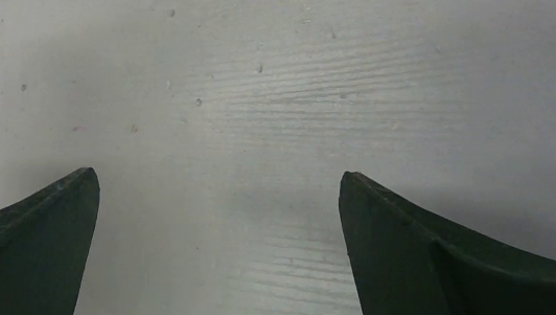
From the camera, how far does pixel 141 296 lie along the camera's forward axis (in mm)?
250

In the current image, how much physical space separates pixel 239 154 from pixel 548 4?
14.5cm

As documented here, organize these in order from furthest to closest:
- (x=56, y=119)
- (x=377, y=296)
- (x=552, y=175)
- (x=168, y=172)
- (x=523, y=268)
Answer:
(x=56, y=119), (x=168, y=172), (x=552, y=175), (x=377, y=296), (x=523, y=268)

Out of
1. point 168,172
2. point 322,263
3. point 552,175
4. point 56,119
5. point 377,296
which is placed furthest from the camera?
point 56,119

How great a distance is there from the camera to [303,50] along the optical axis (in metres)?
0.217

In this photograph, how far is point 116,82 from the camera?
25.3 centimetres

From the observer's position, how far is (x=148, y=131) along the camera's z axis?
246mm

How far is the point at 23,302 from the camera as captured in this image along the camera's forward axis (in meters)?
0.091

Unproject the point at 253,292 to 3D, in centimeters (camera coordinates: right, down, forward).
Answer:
(-1.3, 6.6, 22.9)

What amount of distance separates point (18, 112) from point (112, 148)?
0.268 ft

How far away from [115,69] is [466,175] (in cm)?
18.9

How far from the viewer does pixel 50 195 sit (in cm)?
11.0

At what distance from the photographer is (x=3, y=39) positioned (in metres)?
0.282

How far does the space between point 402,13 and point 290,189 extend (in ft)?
0.312

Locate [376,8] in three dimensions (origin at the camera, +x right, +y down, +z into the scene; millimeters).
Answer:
(44, -67, 206)

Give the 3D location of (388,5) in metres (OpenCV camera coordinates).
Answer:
(0.049, -0.068, 0.204)

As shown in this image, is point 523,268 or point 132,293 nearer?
point 523,268

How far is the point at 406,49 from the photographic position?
0.664 ft

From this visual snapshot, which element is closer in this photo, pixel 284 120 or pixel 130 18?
pixel 284 120

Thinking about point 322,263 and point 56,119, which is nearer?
point 322,263

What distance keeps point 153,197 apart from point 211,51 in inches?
3.36

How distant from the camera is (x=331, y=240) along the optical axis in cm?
21.5

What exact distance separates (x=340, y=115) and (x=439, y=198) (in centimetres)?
5.4
